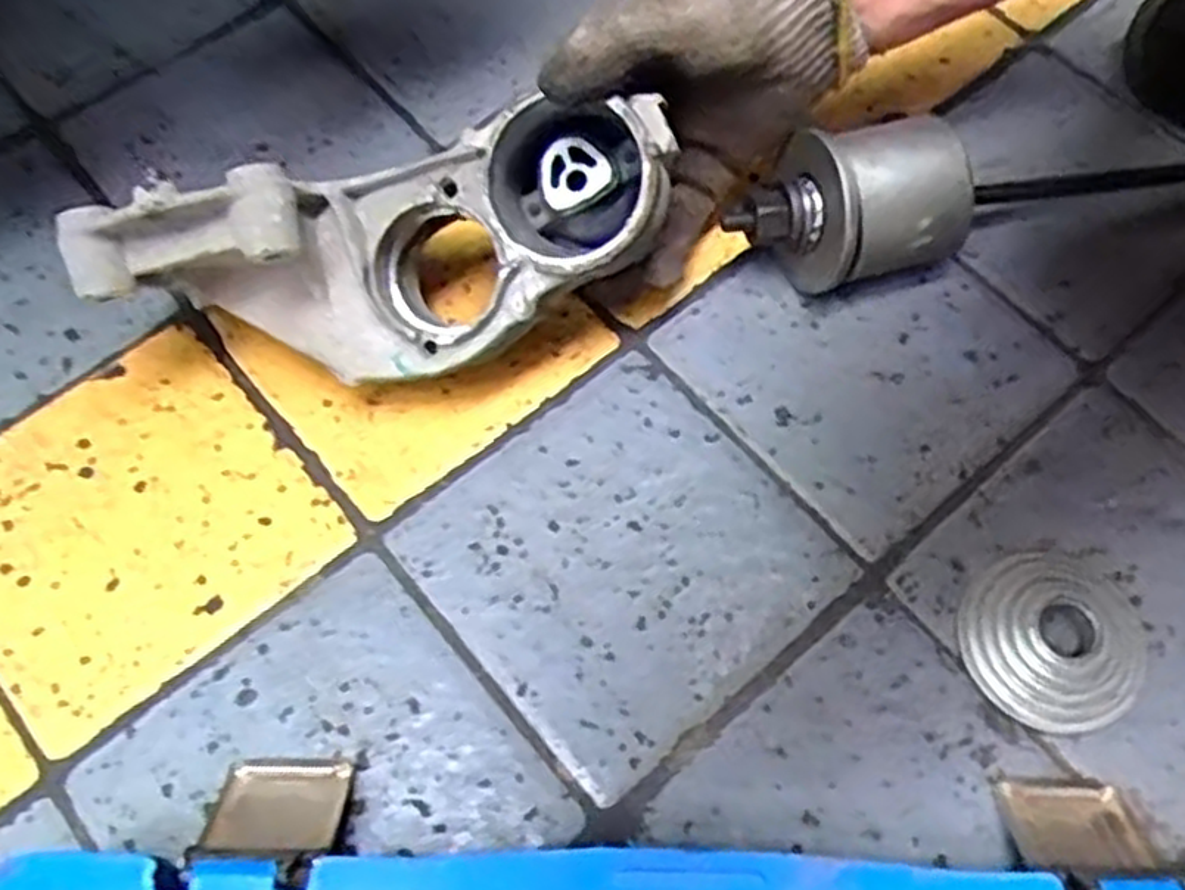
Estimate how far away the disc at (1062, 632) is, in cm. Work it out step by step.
Edge pixels: (956, 640), (1146, 640)
True span ≈ 7.8 cm
Span in pixels = 1146 − 956 = 190 px
Focal length ≈ 1000 px
Distance from the camera = focal length × true span ÷ span in pixels = 1000 × 7.8 ÷ 190 = 41.1 cm
